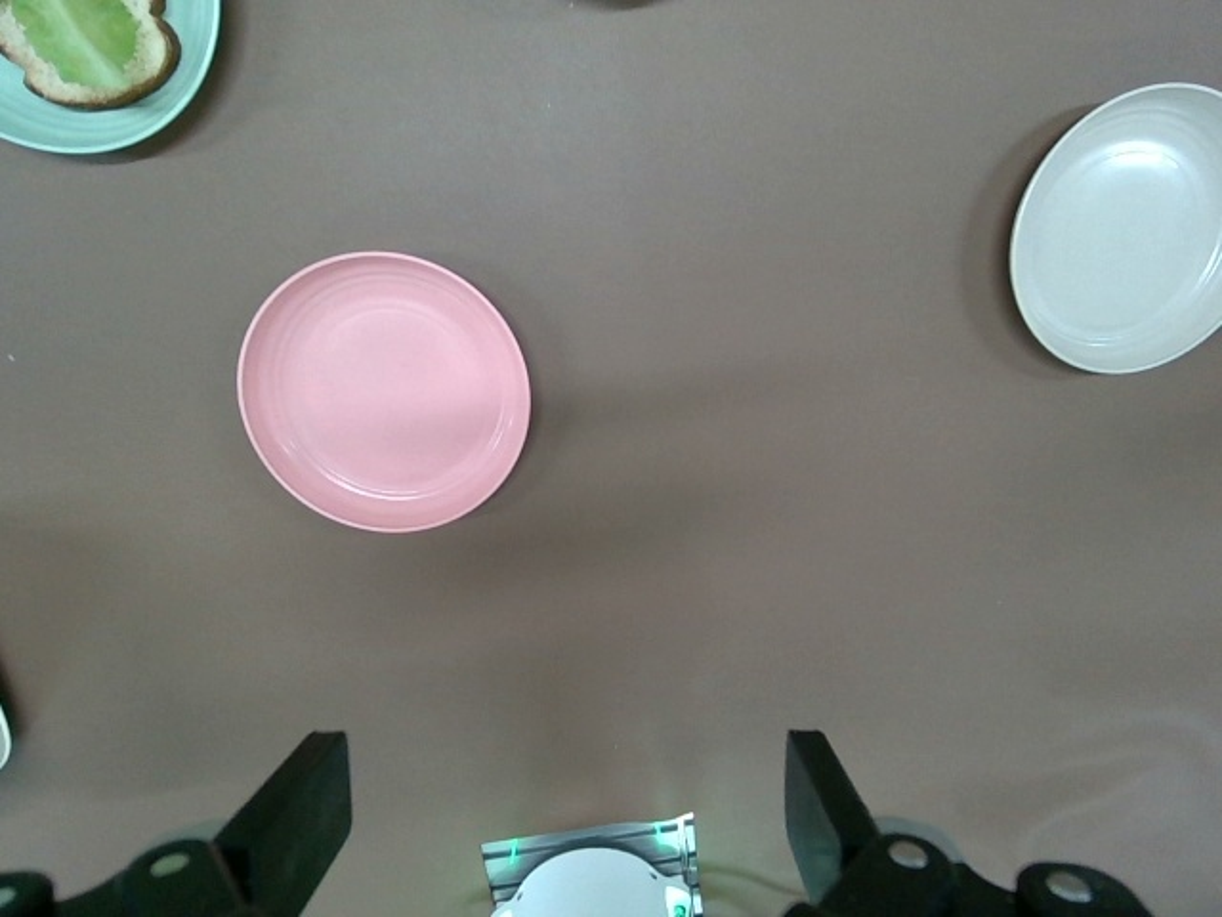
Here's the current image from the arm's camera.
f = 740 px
answer left or right: which way must the blue plate at 35,123 move to be horizontally centred in the image? Answer: right
If the gripper fingers can only open to 10 cm, is the pink plate at 384,386 too wide to fit between them? Answer: yes
Given the pink plate at 384,386, is the blue plate at 35,123 left or right of it in the image? Answer: left
Determine whether the blue plate at 35,123 is down or up from the pink plate at 384,386 in the image. Answer: up
